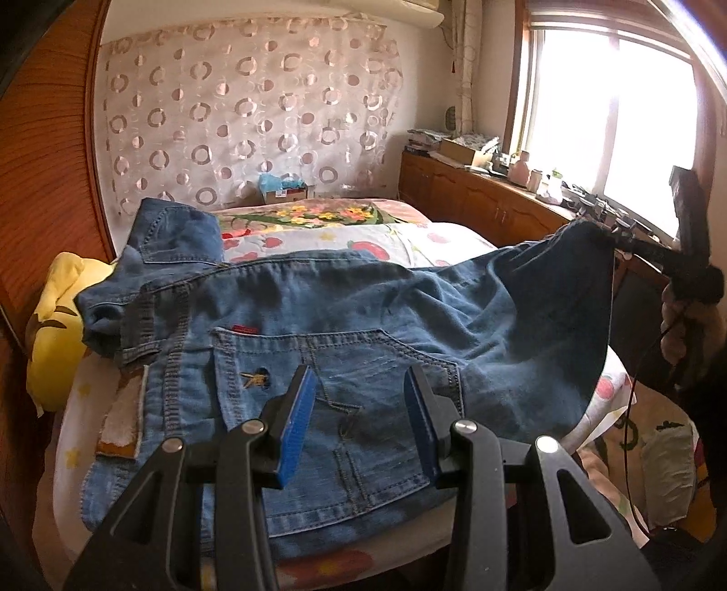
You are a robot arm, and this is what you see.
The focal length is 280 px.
Question: Which has the lower depth value, pixel (385,503) or pixel (347,447)?
Answer: Pixel (385,503) sits closer.

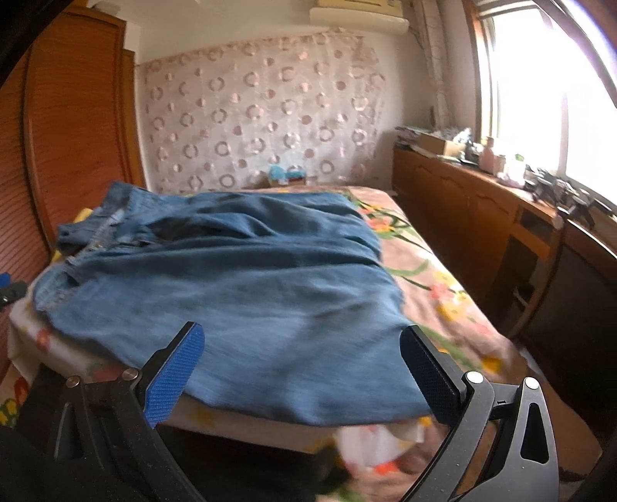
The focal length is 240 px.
Question: Which has the lower depth value, pixel (294,78) or pixel (478,223)?
Answer: Pixel (478,223) sits closer.

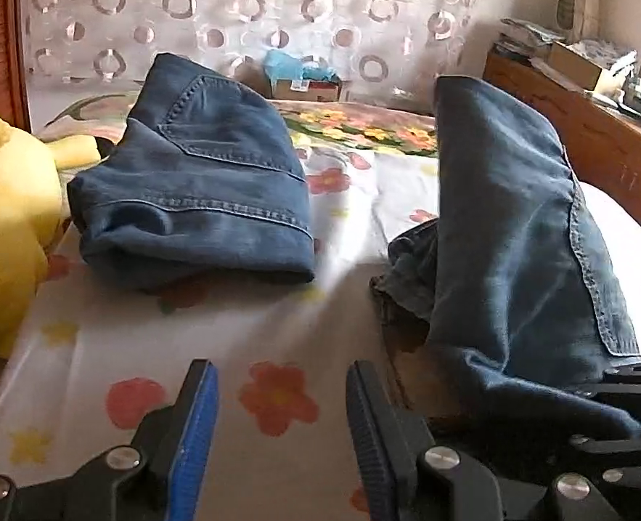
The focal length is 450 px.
Question: Which has the lower depth value, pixel (49,363) or pixel (31,43)?
Answer: Pixel (49,363) sits closer.

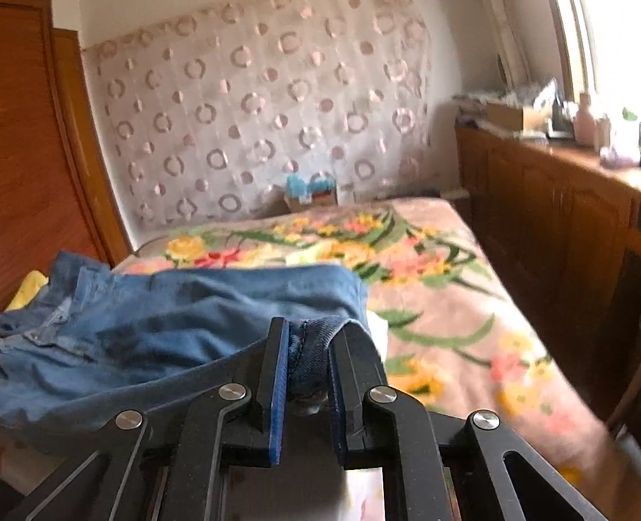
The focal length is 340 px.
Question: Which has the lower depth value, pixel (454,81) or pixel (113,299)?
Answer: Pixel (113,299) sits closer.

